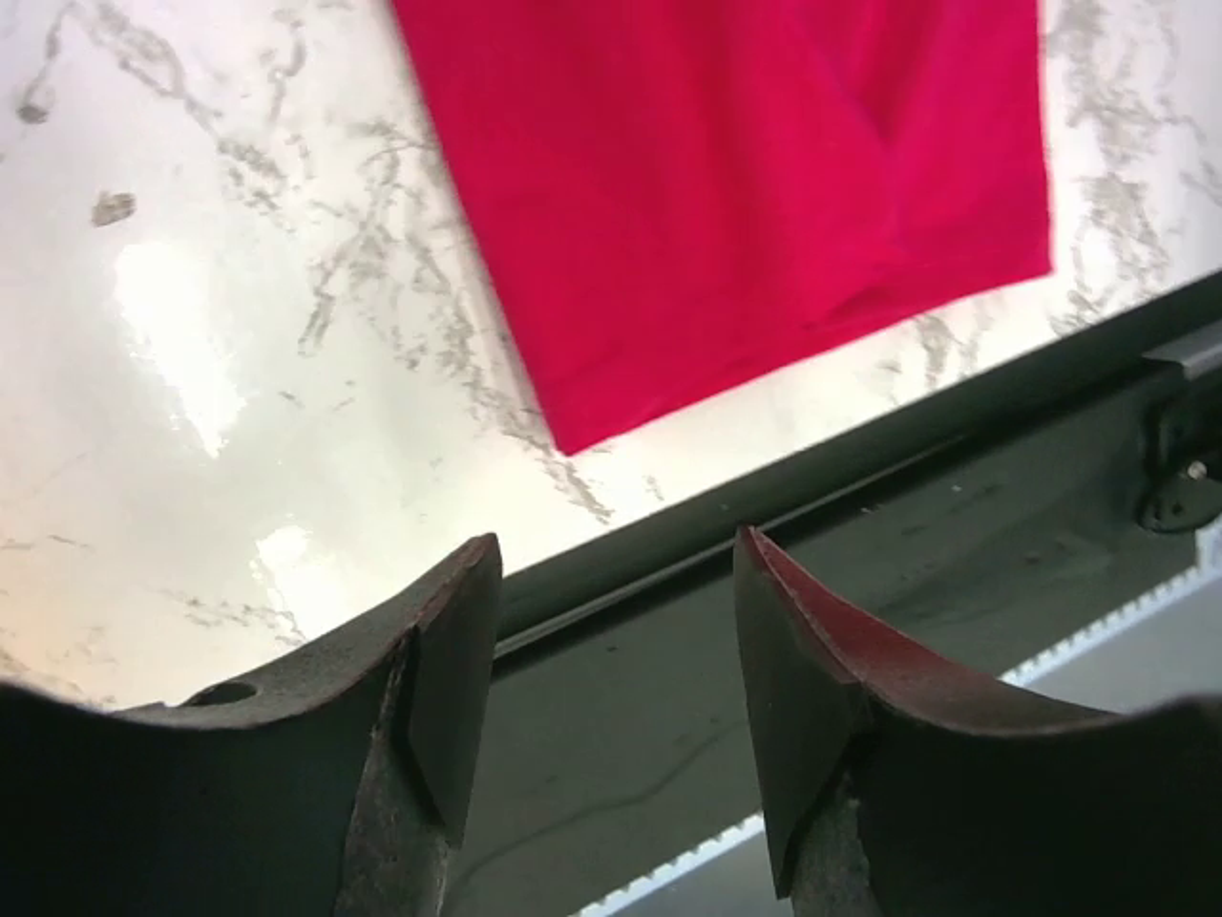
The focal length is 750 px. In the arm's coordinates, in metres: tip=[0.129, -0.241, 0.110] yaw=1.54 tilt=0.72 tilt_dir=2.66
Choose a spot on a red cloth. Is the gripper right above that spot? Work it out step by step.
Red cloth: pixel (715, 190)
Spot straight below the gripper: (505, 449)
Offset right in the image ~ 0.066 m
Offset up in the image ~ 0.079 m
Image right, in the arm's axes = (cos(yaw), sin(yaw)) = (cos(1.54), sin(1.54)) = (0.031, 1.000)
Image up, in the arm's axes = (-sin(yaw), cos(yaw)) = (-1.000, 0.031)
Move = offset right * image right + offset up * image up = 0.066 * (0.031, 1.000) + 0.079 * (-1.000, 0.031) = (-0.077, 0.068) m
Target = tip + move = (0.129, -0.241) + (-0.077, 0.068) = (0.052, -0.173) m
Length of the move = sqrt((-0.077)**2 + 0.068**2) = 0.103 m
Lined up (within 0.02 m)? 0.103 >= 0.02, so no
